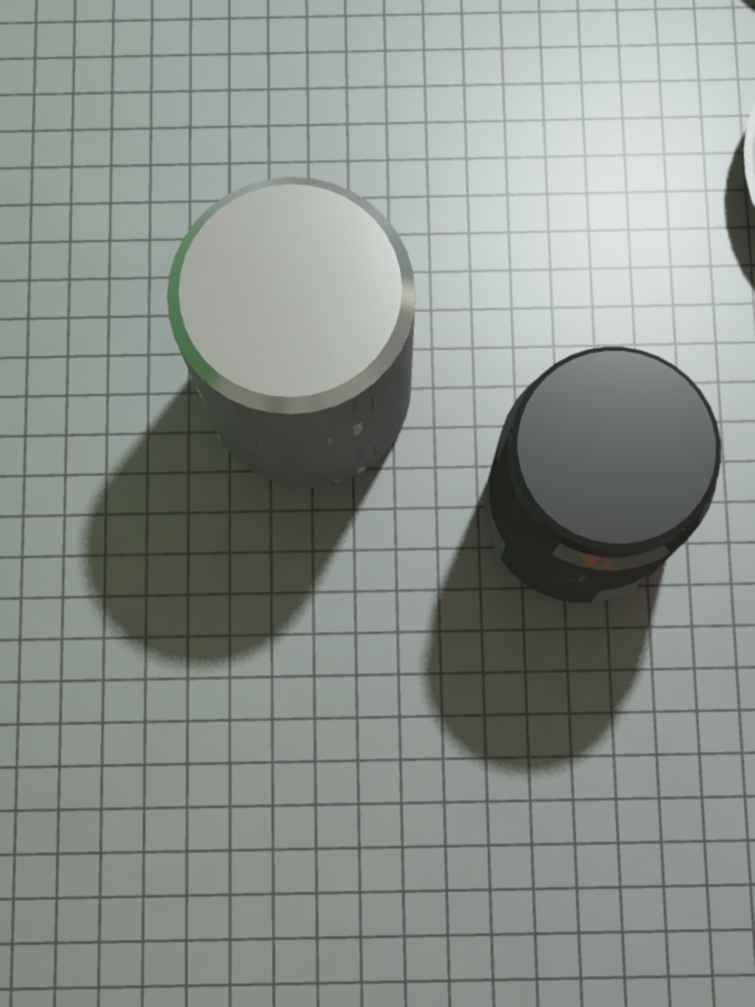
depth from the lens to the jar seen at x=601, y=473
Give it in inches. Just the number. 18.6
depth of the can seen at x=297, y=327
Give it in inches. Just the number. 18.5
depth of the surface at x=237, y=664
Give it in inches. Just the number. 22.1
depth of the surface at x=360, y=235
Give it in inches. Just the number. 18.7
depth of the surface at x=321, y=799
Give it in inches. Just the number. 21.7
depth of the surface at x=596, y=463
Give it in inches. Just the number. 18.7
